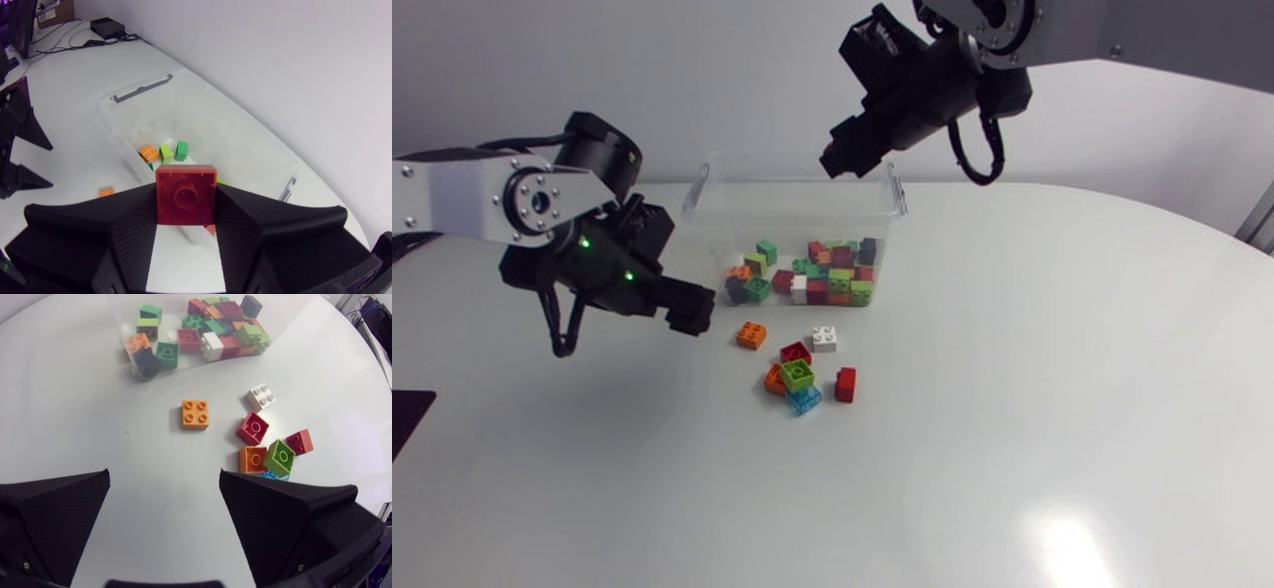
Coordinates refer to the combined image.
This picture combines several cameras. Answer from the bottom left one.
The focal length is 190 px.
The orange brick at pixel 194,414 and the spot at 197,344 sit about 85 mm from each other.
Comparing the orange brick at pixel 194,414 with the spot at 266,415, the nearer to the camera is the orange brick at pixel 194,414.
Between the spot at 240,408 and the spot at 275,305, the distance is 148 mm.
